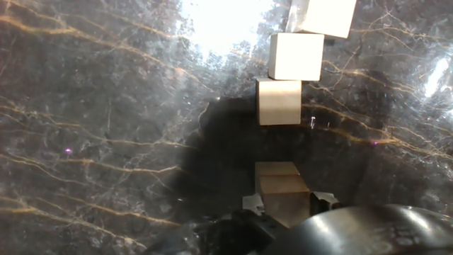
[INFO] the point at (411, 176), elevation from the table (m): 0.000
